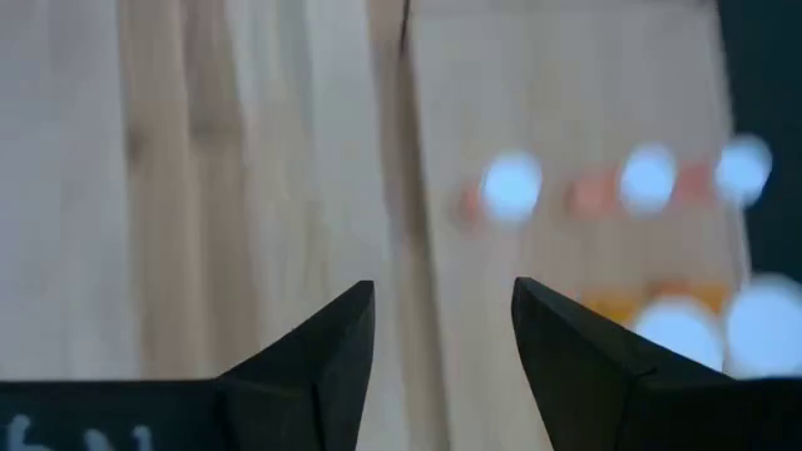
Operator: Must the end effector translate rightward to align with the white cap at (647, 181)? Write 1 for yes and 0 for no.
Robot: 1
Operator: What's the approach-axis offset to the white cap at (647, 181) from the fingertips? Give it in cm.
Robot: Around 9.3 centimetres
